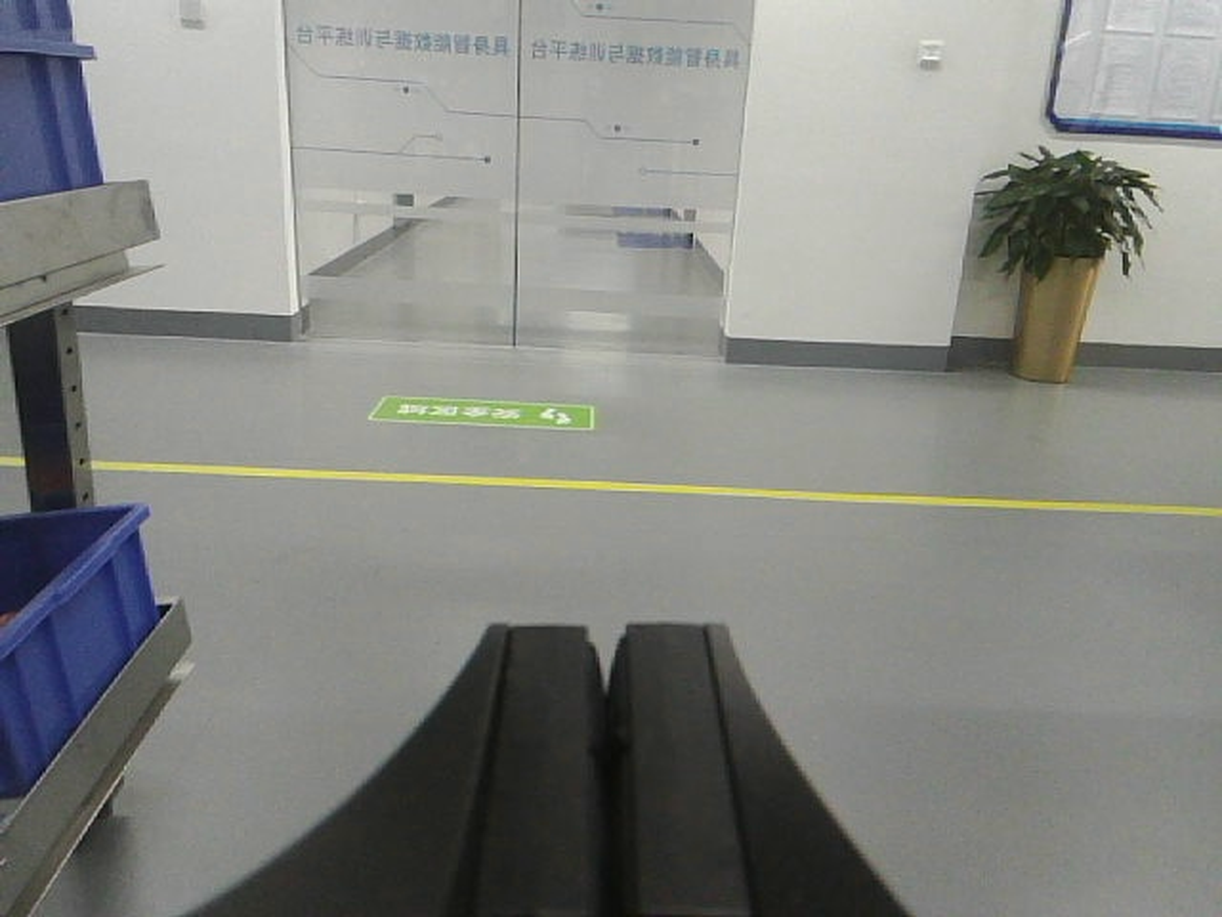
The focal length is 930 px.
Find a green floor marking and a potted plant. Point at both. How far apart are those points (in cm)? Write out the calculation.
Green floor marking: pixel (464, 411), depth ≈ 315.8 cm
Potted plant: pixel (1066, 209), depth ≈ 362.2 cm
Offset across the image ≈ 239.4 cm
Depth offset = 362.2 − 315.8 = 46.4 cm
Distance = √(offset across the image² + depth offset²) = √(239.4² + 46.4²) = 243.9 cm
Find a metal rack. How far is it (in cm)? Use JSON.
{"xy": [65, 243], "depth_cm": 91.7}
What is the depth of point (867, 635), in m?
1.929
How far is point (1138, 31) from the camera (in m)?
3.832
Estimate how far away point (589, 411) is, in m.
3.222
